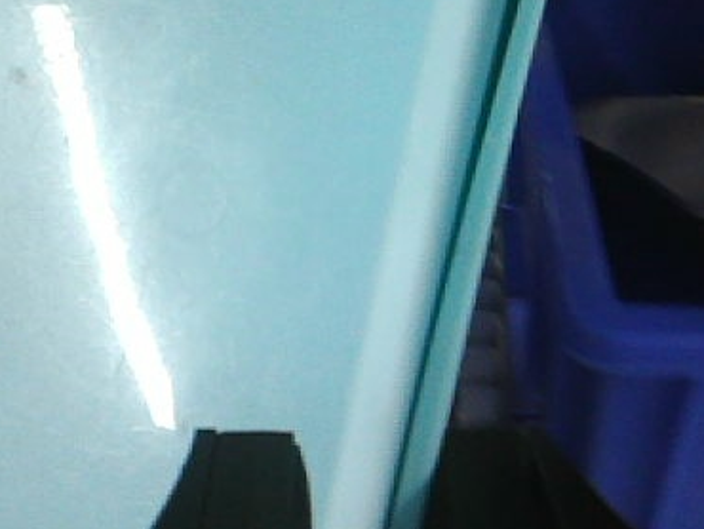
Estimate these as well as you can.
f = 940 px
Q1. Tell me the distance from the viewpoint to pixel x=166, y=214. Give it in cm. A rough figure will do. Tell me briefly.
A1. Roughly 19 cm from the viewpoint.

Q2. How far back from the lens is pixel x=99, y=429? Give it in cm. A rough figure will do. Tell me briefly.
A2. Estimated at 20 cm.

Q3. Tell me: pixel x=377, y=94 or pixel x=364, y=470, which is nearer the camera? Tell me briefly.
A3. pixel x=364, y=470

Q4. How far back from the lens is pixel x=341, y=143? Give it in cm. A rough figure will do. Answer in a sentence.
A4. Pixel x=341, y=143 sits about 19 cm away.

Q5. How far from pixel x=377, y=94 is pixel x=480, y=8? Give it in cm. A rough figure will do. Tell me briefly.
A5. Around 5 cm, point to point.

